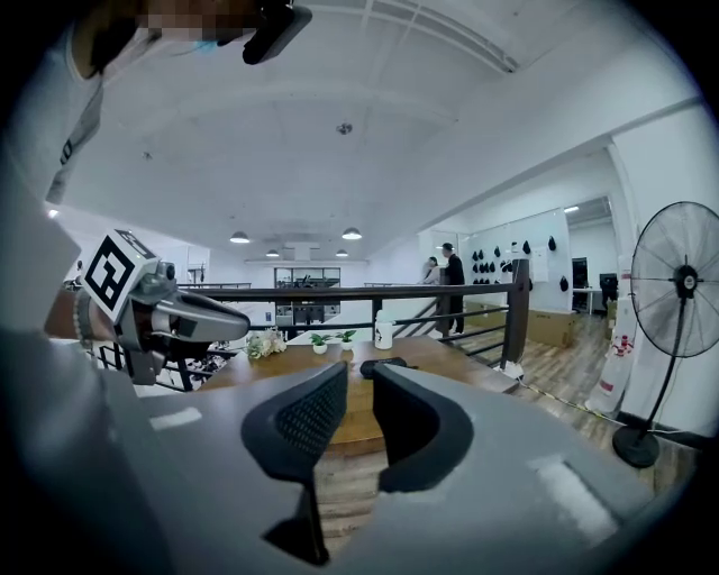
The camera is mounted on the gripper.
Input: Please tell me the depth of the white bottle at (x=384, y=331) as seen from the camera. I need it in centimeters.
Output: 76.5
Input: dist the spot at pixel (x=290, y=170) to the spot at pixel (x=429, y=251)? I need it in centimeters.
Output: 347.2
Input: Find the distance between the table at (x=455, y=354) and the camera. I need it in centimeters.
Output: 65.3
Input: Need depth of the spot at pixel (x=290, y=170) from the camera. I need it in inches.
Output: 113.2
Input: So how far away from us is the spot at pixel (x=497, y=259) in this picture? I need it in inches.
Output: 128.4
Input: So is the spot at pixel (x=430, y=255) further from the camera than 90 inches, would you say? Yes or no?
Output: Yes.
